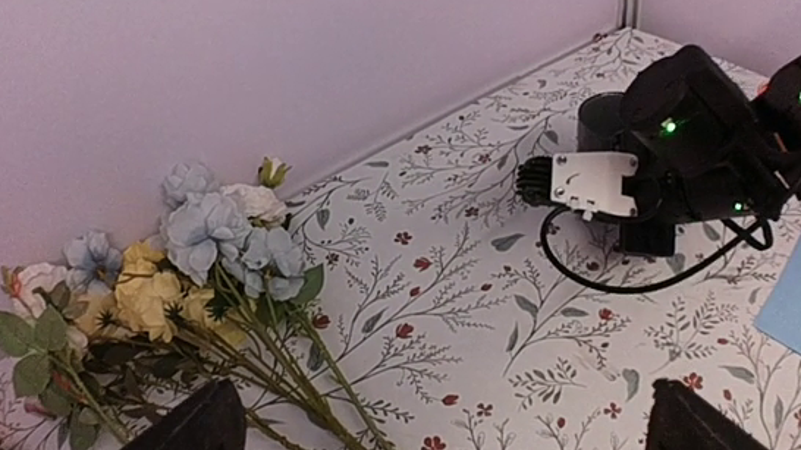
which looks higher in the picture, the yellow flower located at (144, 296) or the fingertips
the yellow flower located at (144, 296)
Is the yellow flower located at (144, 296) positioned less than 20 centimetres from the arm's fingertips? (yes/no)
no
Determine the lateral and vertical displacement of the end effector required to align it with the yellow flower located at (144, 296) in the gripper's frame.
left 25.0 centimetres, down 16.9 centimetres
